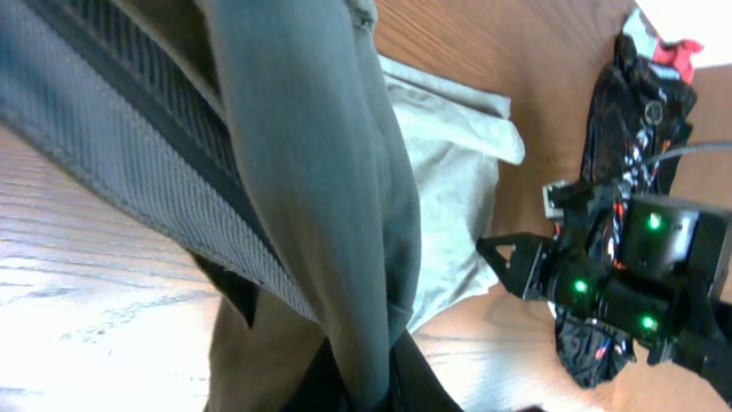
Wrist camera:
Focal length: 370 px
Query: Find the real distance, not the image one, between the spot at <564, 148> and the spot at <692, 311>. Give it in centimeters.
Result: Best guess: 34.3 cm.
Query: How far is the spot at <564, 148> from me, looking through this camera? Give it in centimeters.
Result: Roughly 56.5 cm.
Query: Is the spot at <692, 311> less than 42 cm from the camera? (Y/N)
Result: Y
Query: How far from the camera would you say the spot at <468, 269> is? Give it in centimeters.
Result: Approximately 47.1 cm.
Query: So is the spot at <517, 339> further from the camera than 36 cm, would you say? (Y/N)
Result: Y
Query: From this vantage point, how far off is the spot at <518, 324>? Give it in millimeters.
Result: I'd say 565 mm.
